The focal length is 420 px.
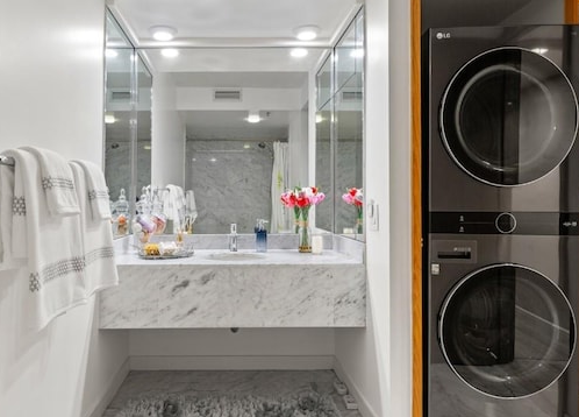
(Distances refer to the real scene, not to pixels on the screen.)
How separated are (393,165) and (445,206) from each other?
11.7 inches

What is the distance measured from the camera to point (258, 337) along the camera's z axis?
2.74m

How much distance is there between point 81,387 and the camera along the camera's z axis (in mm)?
1842

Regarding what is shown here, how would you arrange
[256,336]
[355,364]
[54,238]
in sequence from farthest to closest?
[256,336] > [355,364] > [54,238]

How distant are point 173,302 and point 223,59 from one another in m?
1.61

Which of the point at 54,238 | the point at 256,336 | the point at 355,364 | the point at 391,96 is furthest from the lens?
the point at 256,336

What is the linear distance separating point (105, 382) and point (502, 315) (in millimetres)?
1991

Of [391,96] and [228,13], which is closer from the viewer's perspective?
[391,96]

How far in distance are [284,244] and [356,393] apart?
0.99m

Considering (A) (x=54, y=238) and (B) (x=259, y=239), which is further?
(B) (x=259, y=239)

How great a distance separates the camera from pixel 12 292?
124 centimetres

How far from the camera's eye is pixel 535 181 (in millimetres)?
1848

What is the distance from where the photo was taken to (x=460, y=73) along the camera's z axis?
1842 mm

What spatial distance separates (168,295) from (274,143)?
1229 millimetres

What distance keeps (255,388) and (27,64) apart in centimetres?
198

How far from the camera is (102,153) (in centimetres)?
215

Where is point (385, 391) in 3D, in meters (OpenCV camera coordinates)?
(0.42, 0.80, 1.83)

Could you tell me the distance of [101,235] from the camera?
160 cm

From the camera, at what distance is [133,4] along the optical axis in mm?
2313

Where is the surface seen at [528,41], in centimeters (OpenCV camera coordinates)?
(104, -72, 185)

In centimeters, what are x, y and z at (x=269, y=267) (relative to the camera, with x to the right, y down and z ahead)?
(-10, 29, 206)

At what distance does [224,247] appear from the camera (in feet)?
9.01

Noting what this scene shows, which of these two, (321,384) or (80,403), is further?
(321,384)
